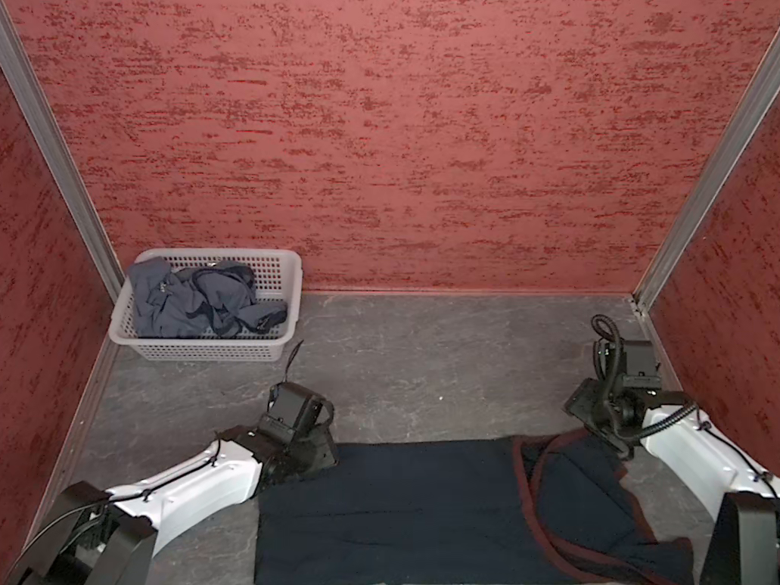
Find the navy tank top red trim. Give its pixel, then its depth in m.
(505, 511), 0.892 m
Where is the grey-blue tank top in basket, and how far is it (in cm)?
(168, 299), 111.2 cm
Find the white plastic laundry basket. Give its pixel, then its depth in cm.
(172, 304), 110.1 cm
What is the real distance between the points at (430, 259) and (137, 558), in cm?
89.9
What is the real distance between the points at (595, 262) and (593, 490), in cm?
52.8
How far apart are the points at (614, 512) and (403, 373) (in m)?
0.445
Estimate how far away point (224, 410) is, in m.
1.038
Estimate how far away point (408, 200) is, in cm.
107.7
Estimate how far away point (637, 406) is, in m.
0.665
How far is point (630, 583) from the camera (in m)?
0.834
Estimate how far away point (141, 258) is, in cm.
116.1
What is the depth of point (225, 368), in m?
1.105
